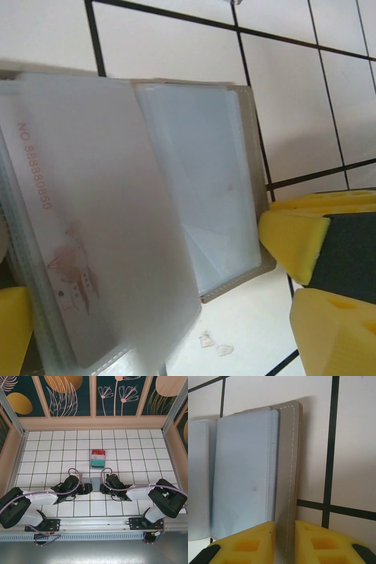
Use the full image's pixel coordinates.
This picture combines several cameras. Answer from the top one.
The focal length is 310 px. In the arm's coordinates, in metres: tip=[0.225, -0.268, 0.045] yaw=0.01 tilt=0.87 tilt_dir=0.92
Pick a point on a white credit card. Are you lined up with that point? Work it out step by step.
White credit card: at (51, 227)
Spot straight below the gripper: (132, 295)
Gap right in the picture ≈ -0.031 m
Gap up in the picture ≈ 0.022 m
Picture right, in the arm's axes = (cos(yaw), sin(yaw)) = (cos(0.01), sin(0.01)) = (1.000, 0.010)
Picture up, in the arm's axes = (-sin(yaw), cos(yaw)) = (-0.010, 1.000)
Move = gap right * picture right + gap up * picture up = -0.031 * (1.000, 0.010) + 0.022 * (-0.010, 1.000) = (-0.031, 0.022) m
Goal = tip + move = (0.225, -0.268) + (-0.031, 0.022) = (0.194, -0.246) m
Distance to move = sqrt((-0.031)^2 + 0.022^2) = 0.038 m
Lined up (within 0.02 m)? 0.038 >= 0.02, so no
